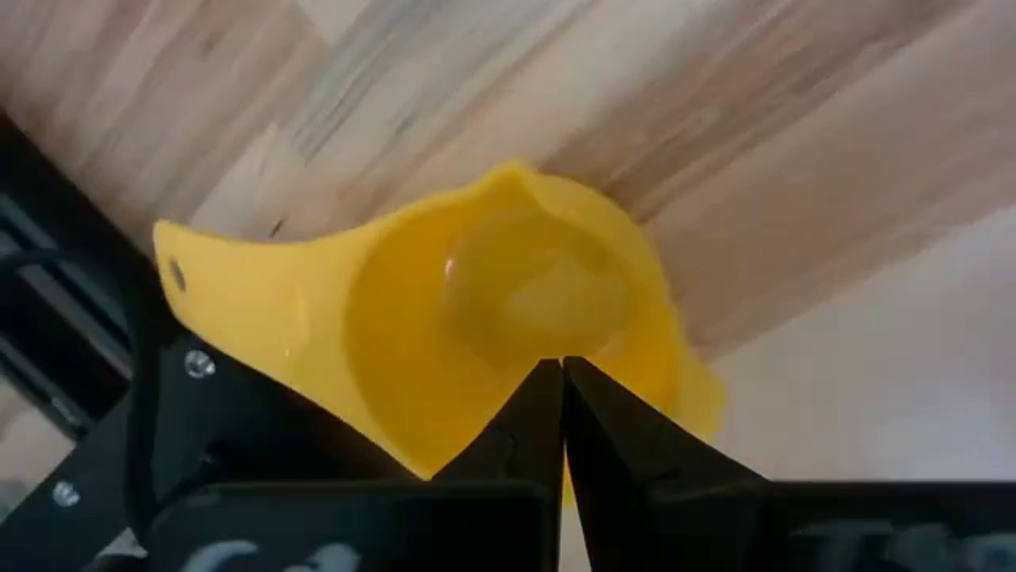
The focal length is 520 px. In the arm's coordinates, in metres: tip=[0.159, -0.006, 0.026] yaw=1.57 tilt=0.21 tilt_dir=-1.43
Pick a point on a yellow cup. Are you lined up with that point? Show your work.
Yellow cup: at (400, 316)
Where the gripper would land: (577, 313)
Error right in the image ≈ -0.046 m
Error up in the image ≈ 0.002 m
Image right, in the arm's axes = (cos(yaw), sin(yaw)) = (cos(1.57), sin(1.57)) = (0.001, 1.000)
Image up, in the arm's axes = (-sin(yaw), cos(yaw)) = (-1.000, 0.001)
Move = error right × image right + error up × image up = -0.046 × (0.001, 1.000) + 0.002 × (-1.000, 0.001) = (-0.002, -0.046) m
Target = tip + move = (0.159, -0.006) + (-0.002, -0.046) = (0.157, -0.052) m
Distance to move = √((-0.002)² + (-0.046)²) = 0.046 m
Lined up (within 0.02 m)? 0.046 ≥ 0.02, so no
